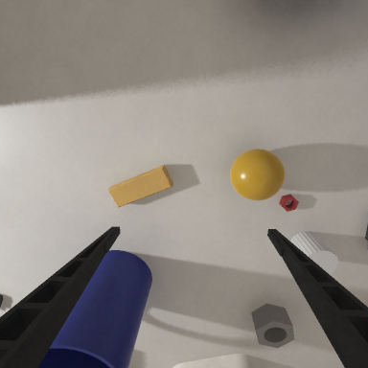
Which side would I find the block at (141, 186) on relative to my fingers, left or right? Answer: Left.
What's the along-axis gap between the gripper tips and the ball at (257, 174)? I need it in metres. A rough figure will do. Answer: 0.03 metres.
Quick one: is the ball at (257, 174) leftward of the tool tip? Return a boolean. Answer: False
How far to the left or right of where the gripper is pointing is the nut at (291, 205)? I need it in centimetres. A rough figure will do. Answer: 9 centimetres right.
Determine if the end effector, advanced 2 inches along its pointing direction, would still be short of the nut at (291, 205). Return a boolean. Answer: True
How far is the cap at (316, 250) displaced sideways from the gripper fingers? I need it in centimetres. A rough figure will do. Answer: 10 centimetres right.
